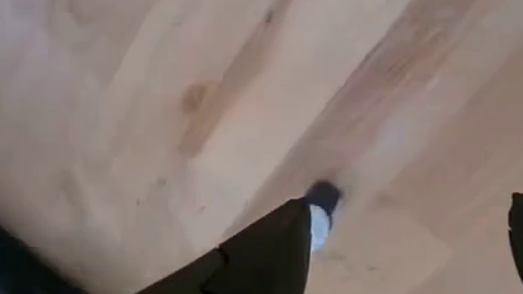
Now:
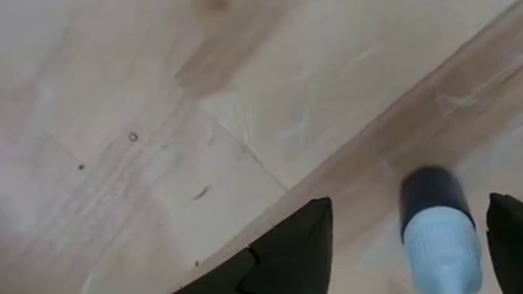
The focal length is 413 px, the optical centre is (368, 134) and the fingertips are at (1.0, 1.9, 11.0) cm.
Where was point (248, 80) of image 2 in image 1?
[214, 145]
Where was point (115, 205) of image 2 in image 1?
[158, 222]
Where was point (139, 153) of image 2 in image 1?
[165, 191]
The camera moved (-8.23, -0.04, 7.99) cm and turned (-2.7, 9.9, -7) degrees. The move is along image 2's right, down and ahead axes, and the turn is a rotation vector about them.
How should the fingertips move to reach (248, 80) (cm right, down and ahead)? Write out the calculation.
Same point in image 1: (214, 145)
Lens distortion: small
With the camera's turn undone = (214, 145) rotated by (2.7, -9.9, 7) degrees = (127, 101)
Shift in x = 127 - 248 = -121 px
Pixels from centre = 127 - 368 = -241 px
Depth = (focal length * move right - pixels from centre * move ahead) / shift = (413 * (-8.23) - (-241) * 7.99) / (-121) = (-3398.99 - (-1925.59)) / (-121) = -1473.4 / (-121) = 12.2 cm
Right of the camera = (x - centre x) * depth / focal length = (248 - 368) * 12.2 / 413 = -3.5 cm
Down from the camera = (y - centre y) * depth / focal length = (80 - 134) * 12.2 / 413 = -1.6 cm
From the fingertips = (right, down, depth) - fingertips = (-3.5, -1.6, 12.2) - (1.0, 1.9, 11.0) = (-4.5, -3.5, 1.2) cm
Between the fingers? no
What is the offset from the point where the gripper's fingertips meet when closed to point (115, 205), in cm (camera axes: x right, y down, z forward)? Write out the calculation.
Same point in image 1: (158, 222)
Lens distortion: small
With the camera's turn undone = (158, 222) rotated by (2.7, -9.9, 7) degrees = (51, 177)
Shift in x = 51 - 115 = -64 px
Pixels from centre = 51 - 368 = -317 px
Depth = (focal length * move right - pixels from centre * move ahead) / shift = (413 * (-8.23) - (-317) * 7.99) / (-64) = (-3398.99 - (-2532.83)) / (-64) = -866.16 / (-64) = 13.5 cm
Right of the camera = (x - centre x) * depth / focal length = (115 - 368) * 13.5 / 413 = -8.3 cm
Down from the camera = (y - centre y) * depth / focal length = (205 - 134) * 13.5 / 413 = 2.3 cm
From the fingertips = (right, down, depth) - fingertips = (-8.3, 2.3, 13.5) - (1.0, 1.9, 11.0) = (-9.3, 0.4, 2.5) cm
Between the fingers? no
